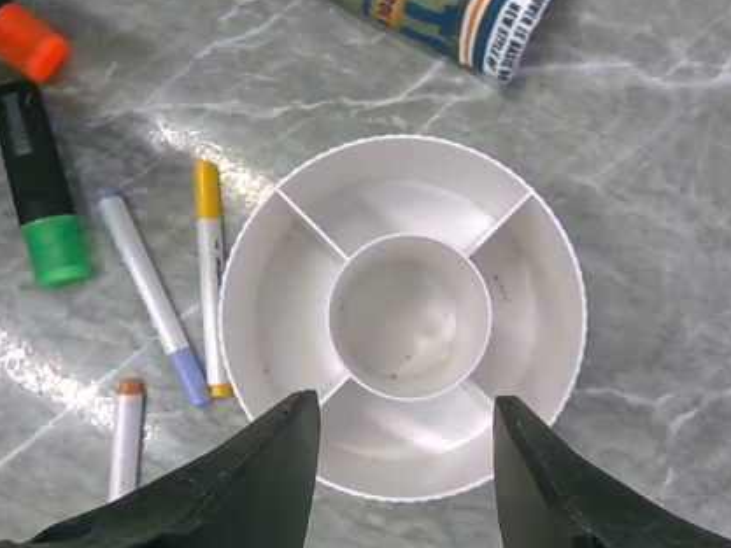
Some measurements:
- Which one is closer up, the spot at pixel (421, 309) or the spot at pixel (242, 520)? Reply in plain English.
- Closer: the spot at pixel (242, 520)
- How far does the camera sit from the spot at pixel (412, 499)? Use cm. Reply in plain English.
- The camera is 27.1 cm from the spot at pixel (412, 499).
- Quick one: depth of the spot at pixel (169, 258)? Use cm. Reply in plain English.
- That's 37.6 cm.
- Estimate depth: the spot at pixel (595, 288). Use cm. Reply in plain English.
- Close to 37.4 cm.
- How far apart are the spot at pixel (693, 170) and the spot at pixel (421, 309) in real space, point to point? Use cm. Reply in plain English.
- Straight line: 17.6 cm.
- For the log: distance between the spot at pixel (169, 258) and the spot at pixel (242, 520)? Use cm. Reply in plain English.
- Close to 30.1 cm.
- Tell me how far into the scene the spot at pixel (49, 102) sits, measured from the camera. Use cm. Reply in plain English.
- 38.3 cm.
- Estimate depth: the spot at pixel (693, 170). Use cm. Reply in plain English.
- The depth is 37.9 cm.
